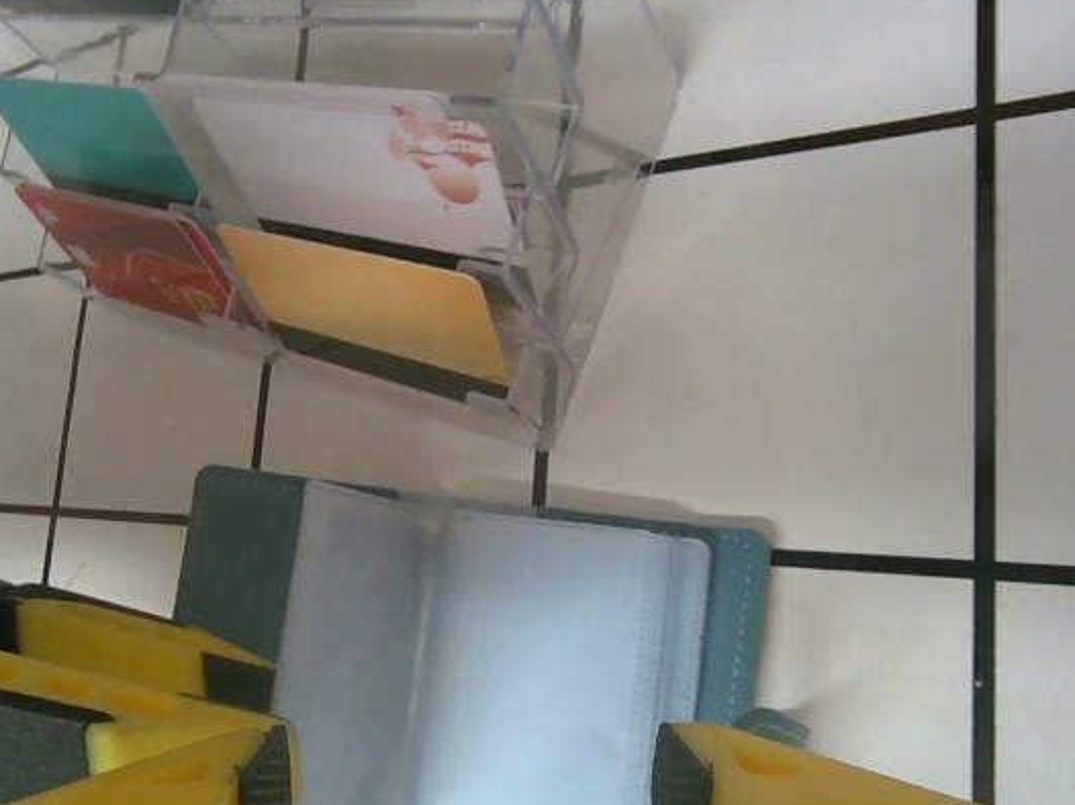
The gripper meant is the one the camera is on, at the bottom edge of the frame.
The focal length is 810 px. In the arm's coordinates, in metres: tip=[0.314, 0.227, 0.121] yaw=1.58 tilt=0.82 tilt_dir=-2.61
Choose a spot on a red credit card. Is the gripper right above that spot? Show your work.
Red credit card: at (133, 250)
Spot straight below the gripper: (686, 710)
Error right in the picture ≈ -0.151 m
Error up in the picture ≈ 0.138 m
Picture right, in the arm's axes = (cos(yaw), sin(yaw)) = (cos(1.58), sin(1.58)) = (-0.009, 1.000)
Picture up, in the arm's axes = (-sin(yaw), cos(yaw)) = (-1.000, -0.009)
Move = error right * picture right + error up * picture up = -0.151 * (-0.009, 1.000) + 0.138 * (-1.000, -0.009) = (-0.137, -0.152) m
Target = tip + move = (0.314, 0.227) + (-0.137, -0.152) = (0.177, 0.075) m
Length of the move = sqrt((-0.137)^2 + (-0.152)^2) = 0.205 m
Lined up (within 0.02 m)? 0.205 >= 0.02, so no
